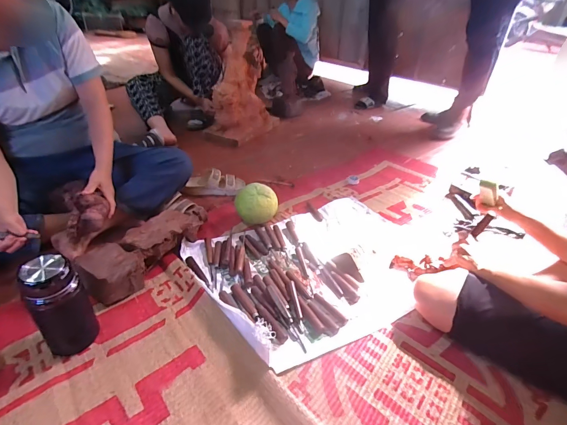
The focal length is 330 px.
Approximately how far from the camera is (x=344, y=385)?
0.673 m

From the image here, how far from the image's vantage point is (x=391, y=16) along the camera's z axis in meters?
2.024

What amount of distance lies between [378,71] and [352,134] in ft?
2.630

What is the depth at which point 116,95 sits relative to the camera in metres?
2.012

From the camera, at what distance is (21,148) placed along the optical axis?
93.9 centimetres

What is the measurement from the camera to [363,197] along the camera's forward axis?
1.262 m

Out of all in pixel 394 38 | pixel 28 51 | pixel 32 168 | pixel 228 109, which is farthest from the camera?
pixel 394 38

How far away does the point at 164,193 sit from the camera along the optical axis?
3.441ft

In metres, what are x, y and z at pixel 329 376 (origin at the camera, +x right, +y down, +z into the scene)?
(0.096, 0.340, 0.685)

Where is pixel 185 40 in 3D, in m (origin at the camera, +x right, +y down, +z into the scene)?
(-0.447, -0.789, 1.516)

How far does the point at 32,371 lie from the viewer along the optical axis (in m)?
0.662

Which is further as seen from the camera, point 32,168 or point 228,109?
point 228,109

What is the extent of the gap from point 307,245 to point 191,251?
0.345 metres

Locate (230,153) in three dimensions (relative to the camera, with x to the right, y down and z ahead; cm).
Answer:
(-24.6, -27.5, 153.7)

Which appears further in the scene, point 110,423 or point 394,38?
point 394,38

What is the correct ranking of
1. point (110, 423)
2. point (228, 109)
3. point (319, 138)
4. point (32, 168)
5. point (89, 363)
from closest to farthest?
point (110, 423), point (89, 363), point (32, 168), point (228, 109), point (319, 138)

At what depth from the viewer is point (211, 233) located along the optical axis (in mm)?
1043

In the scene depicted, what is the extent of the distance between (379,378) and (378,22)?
2.107 meters

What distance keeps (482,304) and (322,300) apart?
1.144 ft

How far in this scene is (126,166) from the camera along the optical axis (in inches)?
40.13

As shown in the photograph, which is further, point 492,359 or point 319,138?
point 319,138

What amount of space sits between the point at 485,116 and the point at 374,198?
51.64 inches

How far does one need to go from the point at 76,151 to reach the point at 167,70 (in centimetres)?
80.9
